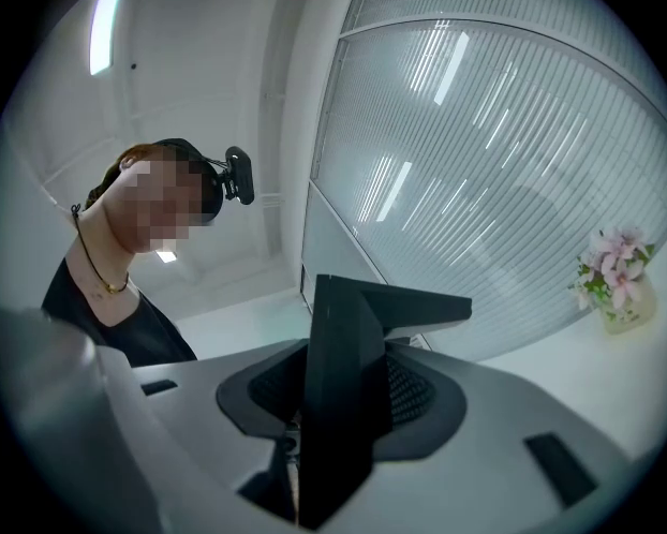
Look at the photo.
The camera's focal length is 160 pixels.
Between the spot at pixel [213, 284] and the spot at pixel [467, 257], the one lying at greater depth is the spot at pixel [213, 284].
The distance from the camera to the spot at pixel [196, 285] is 261.4 centimetres.
In this image, the depth of the spot at pixel [357, 171] is roughly 78.7 centimetres.
